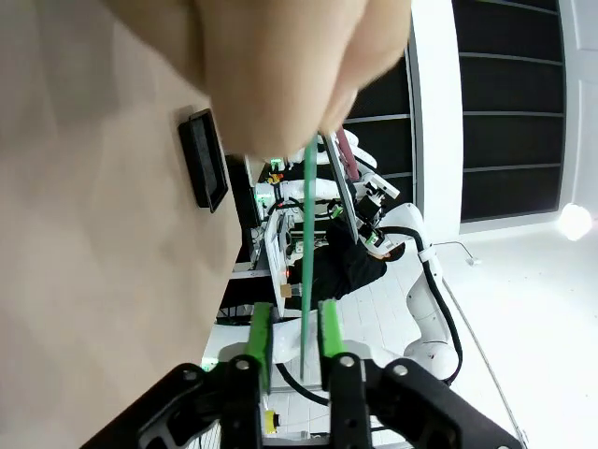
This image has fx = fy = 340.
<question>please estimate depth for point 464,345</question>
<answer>3066 millimetres.</answer>
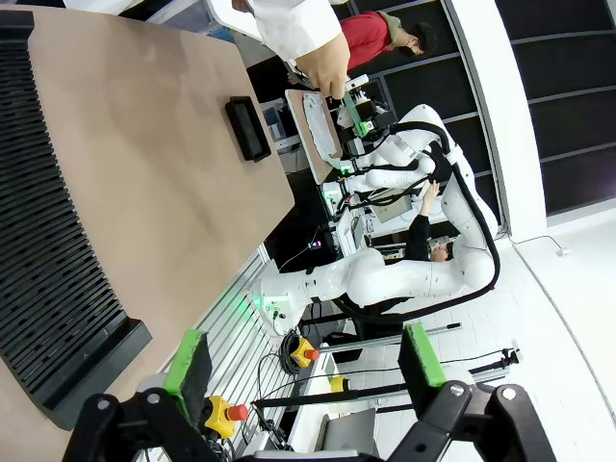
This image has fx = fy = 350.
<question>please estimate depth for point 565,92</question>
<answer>3653 millimetres.</answer>
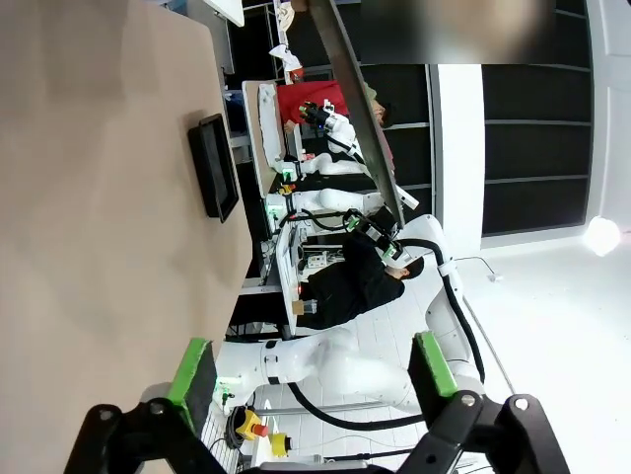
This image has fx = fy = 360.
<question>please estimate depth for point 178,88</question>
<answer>531 millimetres.</answer>
